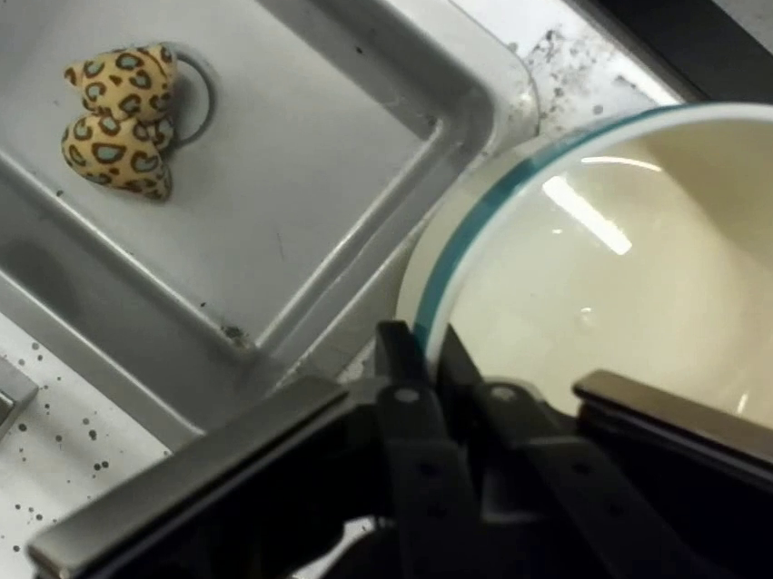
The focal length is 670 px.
Q: If the leopard-print toy must end up exactly halfway across the photo, which way does it travel, right or left?
(a) right
(b) left
A: (a) right
Q: If you cut the picture in two and binned the half with the leopard-print toy, which half, right or left, did you bin?
(a) right
(b) left
A: (b) left
